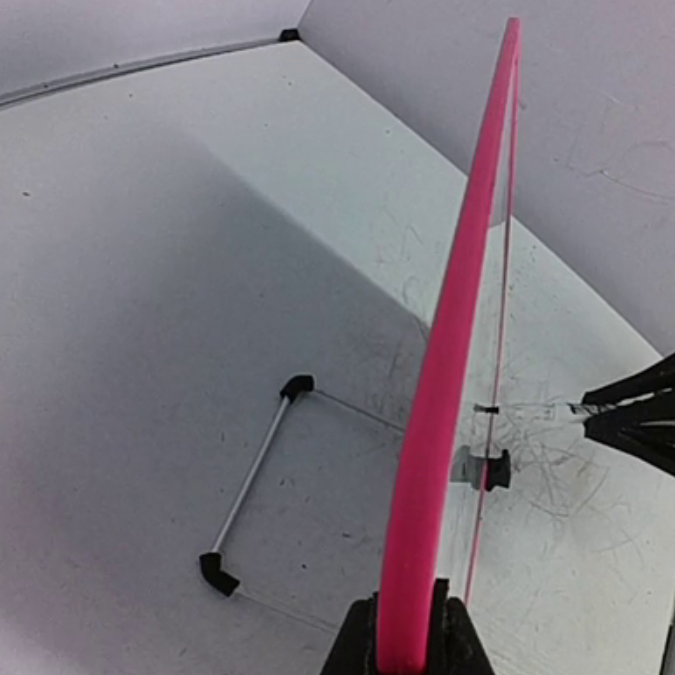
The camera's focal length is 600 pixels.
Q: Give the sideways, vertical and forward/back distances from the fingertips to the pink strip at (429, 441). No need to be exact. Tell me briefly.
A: Shift 0.00 metres right, 0.04 metres up and 0.00 metres back.
